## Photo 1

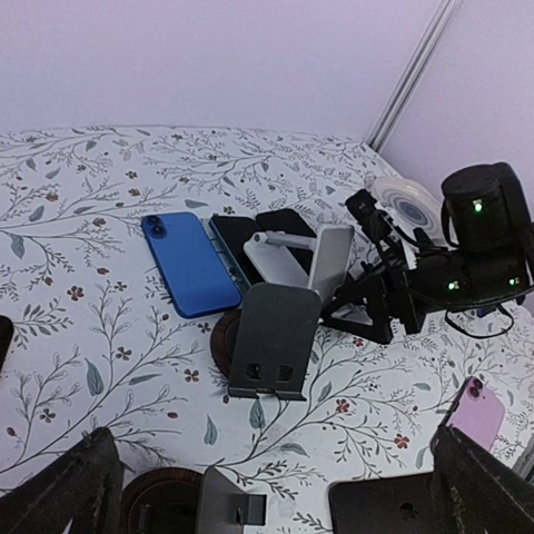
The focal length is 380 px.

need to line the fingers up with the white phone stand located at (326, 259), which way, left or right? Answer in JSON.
{"estimate": "right"}
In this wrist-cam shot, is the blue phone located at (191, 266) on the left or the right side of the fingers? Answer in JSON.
{"estimate": "left"}
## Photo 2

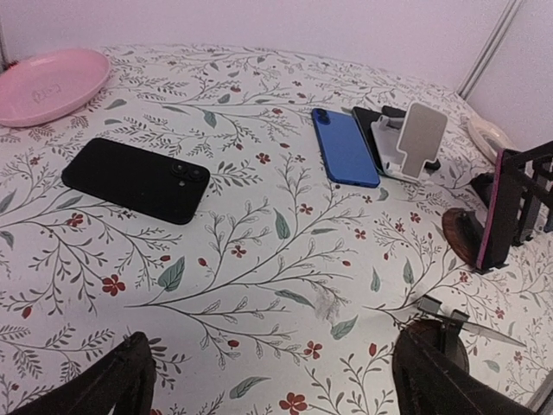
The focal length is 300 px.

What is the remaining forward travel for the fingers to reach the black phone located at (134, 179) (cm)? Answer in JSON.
{"estimate_cm": 18.3}
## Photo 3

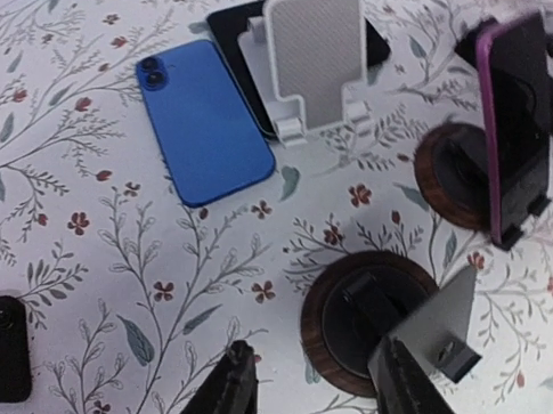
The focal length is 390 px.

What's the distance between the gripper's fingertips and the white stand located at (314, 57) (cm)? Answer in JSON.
{"estimate_cm": 18.5}
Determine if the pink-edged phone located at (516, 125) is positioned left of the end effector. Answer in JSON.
{"estimate": false}
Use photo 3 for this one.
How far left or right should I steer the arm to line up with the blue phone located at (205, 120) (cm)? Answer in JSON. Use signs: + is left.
{"left_cm": 8.2}
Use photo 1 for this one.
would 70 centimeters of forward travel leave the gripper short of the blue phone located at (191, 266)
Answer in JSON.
{"estimate": false}
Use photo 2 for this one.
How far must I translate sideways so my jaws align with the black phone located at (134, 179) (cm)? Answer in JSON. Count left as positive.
{"left_cm": 13.5}
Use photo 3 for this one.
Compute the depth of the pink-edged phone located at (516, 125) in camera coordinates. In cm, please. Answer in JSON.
{"estimate_cm": 21.0}
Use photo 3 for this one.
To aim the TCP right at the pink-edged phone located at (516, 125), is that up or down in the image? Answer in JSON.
{"estimate": "up"}
